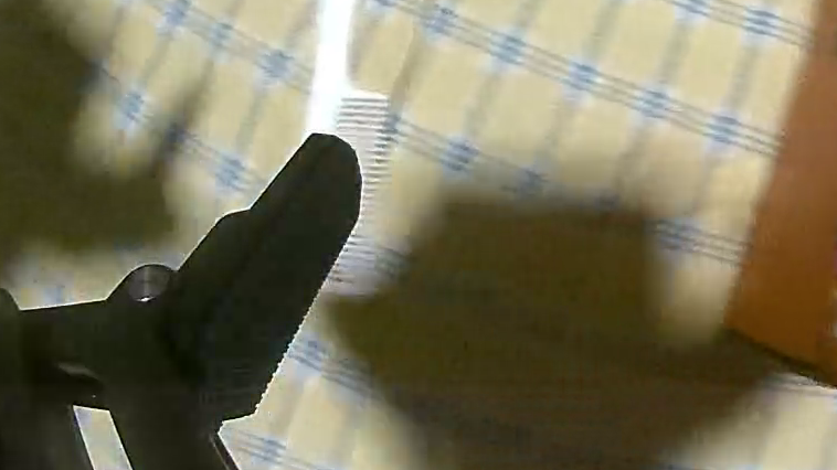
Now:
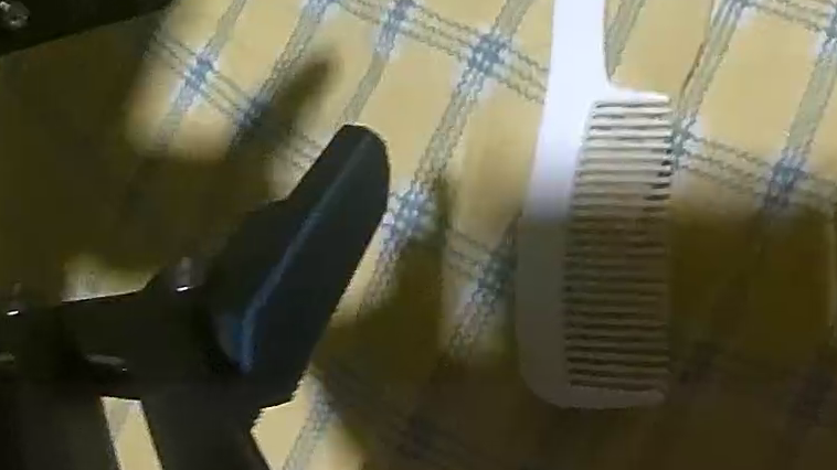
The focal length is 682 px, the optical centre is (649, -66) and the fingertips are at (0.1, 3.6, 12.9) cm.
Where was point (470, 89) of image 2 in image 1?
[267, 89]
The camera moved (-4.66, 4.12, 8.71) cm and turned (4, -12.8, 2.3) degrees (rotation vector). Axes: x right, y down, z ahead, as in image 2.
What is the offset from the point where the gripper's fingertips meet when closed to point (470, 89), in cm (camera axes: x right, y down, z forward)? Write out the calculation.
In image 1: (267, 89)
Lens distortion: too large to triangulate
Depth by eye ≈ 16.5 cm
Right of the camera ≈ -4.5 cm
Down from the camera ≈ 3.9 cm
Offset = (right, down, depth) - fingertips = (-4.5, 3.9, 16.5) - (0.1, 3.6, 12.9) = (-4.6, 0.3, 3.6) cm
Between the fingers? no
